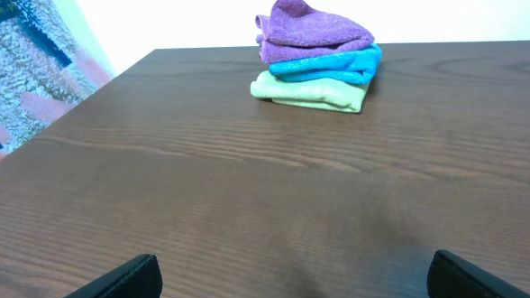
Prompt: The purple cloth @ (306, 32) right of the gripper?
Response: yes

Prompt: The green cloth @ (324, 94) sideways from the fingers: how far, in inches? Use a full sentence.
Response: The left/right displacement of the green cloth @ (324, 94) relative to the tool tip is 1.8 inches right.

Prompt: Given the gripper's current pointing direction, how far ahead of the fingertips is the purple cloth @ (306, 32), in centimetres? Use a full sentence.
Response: The fingertips would draw even with the purple cloth @ (306, 32) after a forward move of 34.4 centimetres.

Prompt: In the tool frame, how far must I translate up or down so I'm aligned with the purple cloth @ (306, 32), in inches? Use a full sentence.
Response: The TCP, moving up or down in the tool frame to center on the purple cloth @ (306, 32), needs to go 2.2 inches up.

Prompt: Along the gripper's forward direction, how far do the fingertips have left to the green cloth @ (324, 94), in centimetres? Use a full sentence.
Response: Depth-wise, along the approach, the green cloth @ (324, 94) lies in front of the fingers by 32.1 centimetres.

